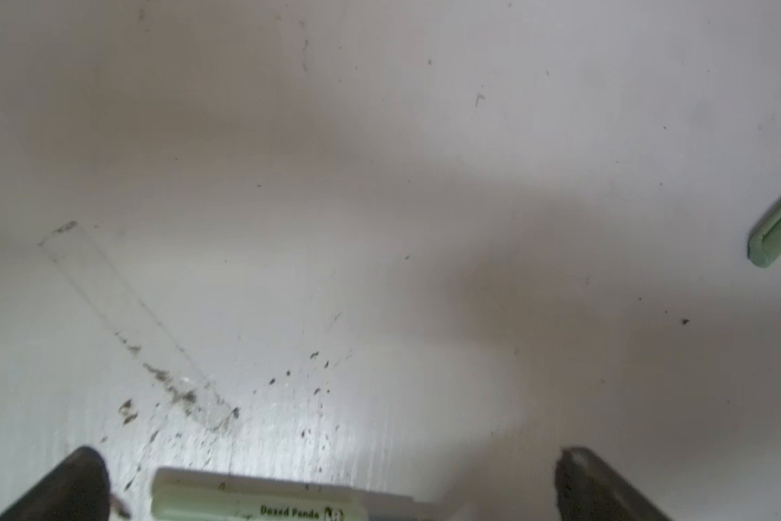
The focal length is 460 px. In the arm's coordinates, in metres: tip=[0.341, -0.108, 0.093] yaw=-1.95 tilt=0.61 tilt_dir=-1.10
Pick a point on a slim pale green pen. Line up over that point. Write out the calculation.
Slim pale green pen: pixel (320, 515)
Going straight down, the gripper lands at: (245, 358)
Gap right in the picture ≈ 0.030 m
Gap up in the picture ≈ -0.064 m
Picture right, in the arm's axes = (cos(yaw), sin(yaw)) = (cos(-1.95), sin(-1.95)) = (-0.370, -0.929)
Picture up, in the arm's axes = (-sin(yaw), cos(yaw)) = (0.929, -0.370)
Move = gap right * picture right + gap up * picture up = 0.030 * (-0.370, -0.929) + (-0.064) * (0.929, -0.370) = (-0.071, -0.004) m
New position = tip + move = (0.341, -0.108) + (-0.071, -0.004) = (0.270, -0.112) m
Distance to move = sqrt((-0.071)^2 + (-0.004)^2) = 0.071 m
Already lined up (within 0.02 m)? 0.071 >= 0.02, so no
